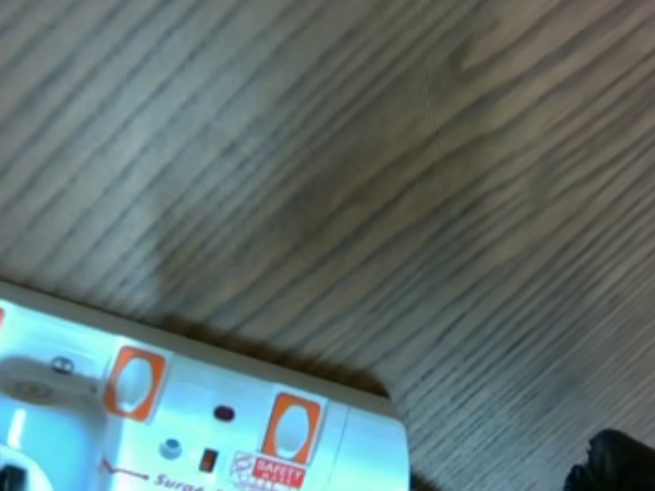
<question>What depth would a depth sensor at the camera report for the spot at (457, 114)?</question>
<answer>roughly 21.1 centimeters</answer>
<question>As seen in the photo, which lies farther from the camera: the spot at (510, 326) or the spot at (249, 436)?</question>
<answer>the spot at (510, 326)</answer>
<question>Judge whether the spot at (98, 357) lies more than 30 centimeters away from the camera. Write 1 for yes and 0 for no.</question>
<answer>0</answer>
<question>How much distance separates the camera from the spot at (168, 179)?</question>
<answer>roughly 20.5 centimeters</answer>
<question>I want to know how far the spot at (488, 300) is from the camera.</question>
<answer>roughly 22.3 centimeters</answer>
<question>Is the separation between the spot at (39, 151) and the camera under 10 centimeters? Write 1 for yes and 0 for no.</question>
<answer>0</answer>
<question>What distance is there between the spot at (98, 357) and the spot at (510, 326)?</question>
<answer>roughly 14.6 centimeters</answer>
